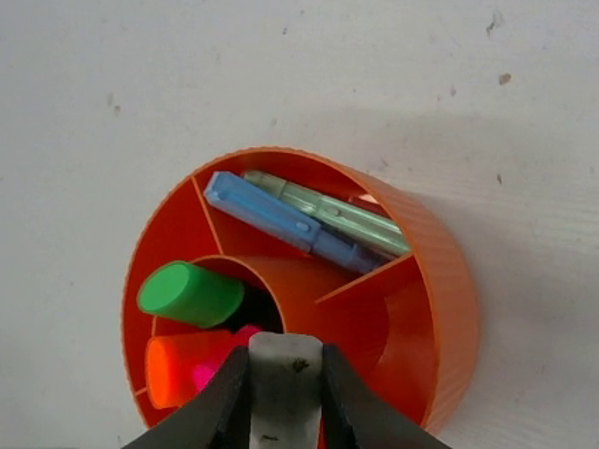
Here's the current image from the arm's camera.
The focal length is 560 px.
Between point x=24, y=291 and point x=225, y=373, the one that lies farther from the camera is point x=24, y=291.
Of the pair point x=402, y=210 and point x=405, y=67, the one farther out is point x=405, y=67.
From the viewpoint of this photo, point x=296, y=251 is 24.4 cm away.
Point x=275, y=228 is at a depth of 22.3 cm.
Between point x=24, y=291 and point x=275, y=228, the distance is 30.6 cm.
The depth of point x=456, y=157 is 27.8 cm.
